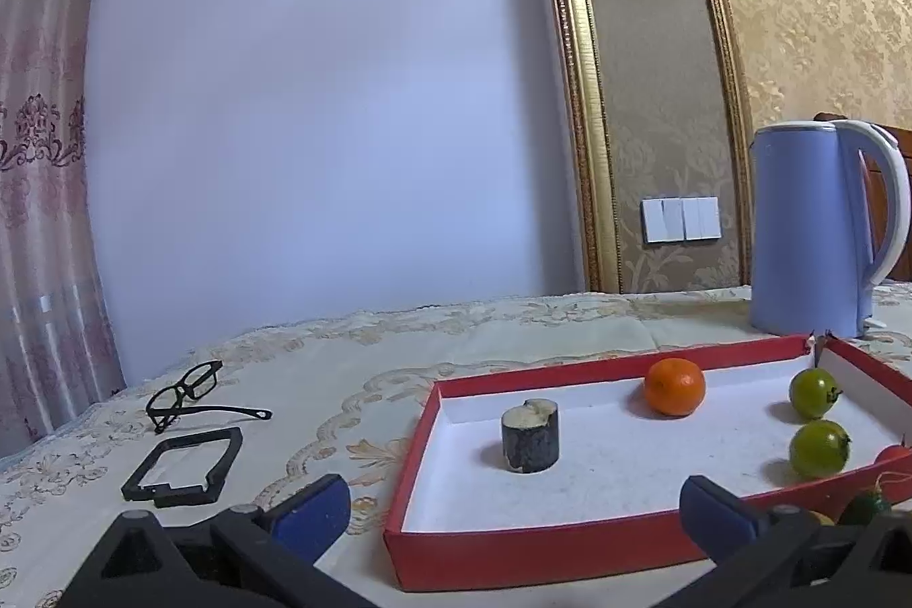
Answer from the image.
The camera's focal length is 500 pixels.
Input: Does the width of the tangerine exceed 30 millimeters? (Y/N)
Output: Y
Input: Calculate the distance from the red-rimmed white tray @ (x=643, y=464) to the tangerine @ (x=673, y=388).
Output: Roughly 68 millimeters
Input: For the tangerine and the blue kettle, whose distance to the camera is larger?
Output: The blue kettle
